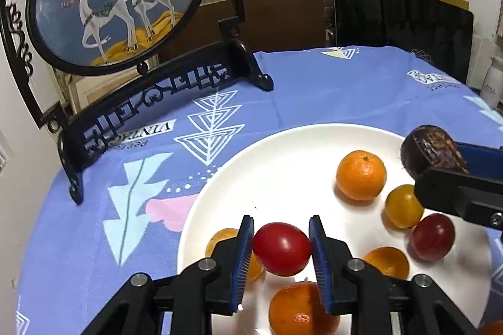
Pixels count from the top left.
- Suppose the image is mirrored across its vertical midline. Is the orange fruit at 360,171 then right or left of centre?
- left
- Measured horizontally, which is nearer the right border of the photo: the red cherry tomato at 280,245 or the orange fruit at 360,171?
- the orange fruit
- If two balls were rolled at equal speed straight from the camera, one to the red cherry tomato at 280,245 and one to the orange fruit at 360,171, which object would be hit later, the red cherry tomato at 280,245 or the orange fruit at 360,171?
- the orange fruit
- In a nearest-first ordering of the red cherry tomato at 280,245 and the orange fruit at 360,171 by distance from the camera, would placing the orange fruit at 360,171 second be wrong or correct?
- correct
